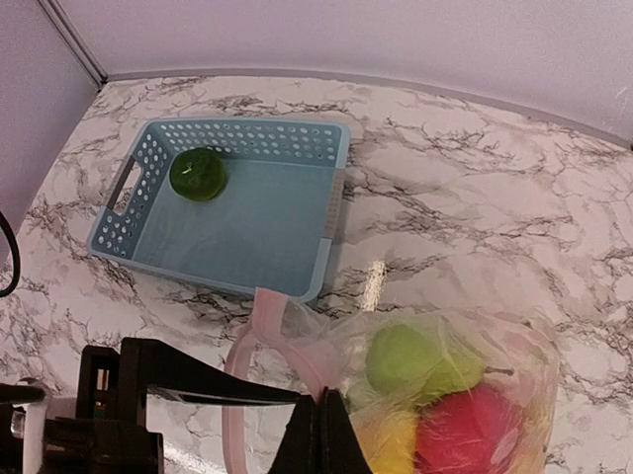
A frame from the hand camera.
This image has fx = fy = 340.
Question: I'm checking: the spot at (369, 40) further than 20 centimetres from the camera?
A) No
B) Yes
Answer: B

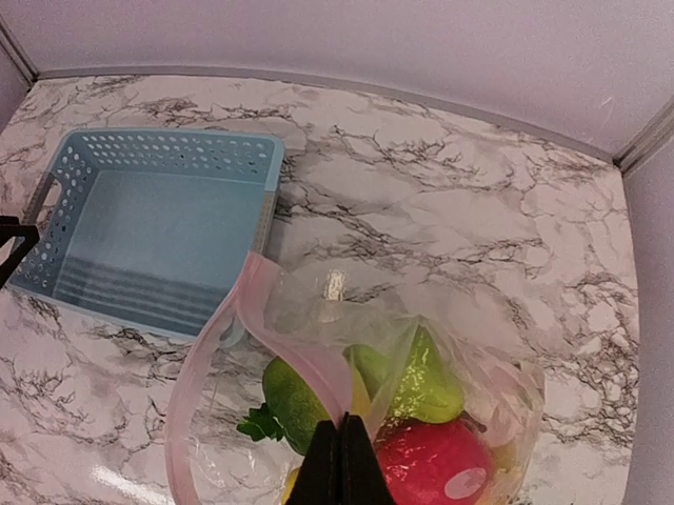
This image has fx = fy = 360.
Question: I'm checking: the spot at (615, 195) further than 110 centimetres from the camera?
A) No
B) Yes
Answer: A

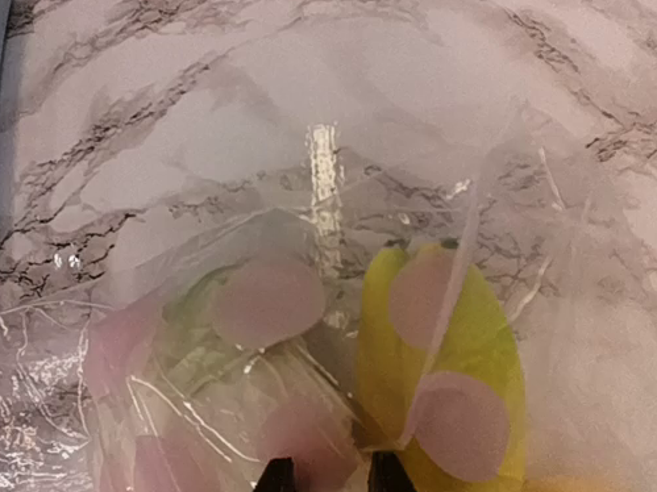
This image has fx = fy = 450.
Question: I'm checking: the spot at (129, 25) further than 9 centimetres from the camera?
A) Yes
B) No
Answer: A

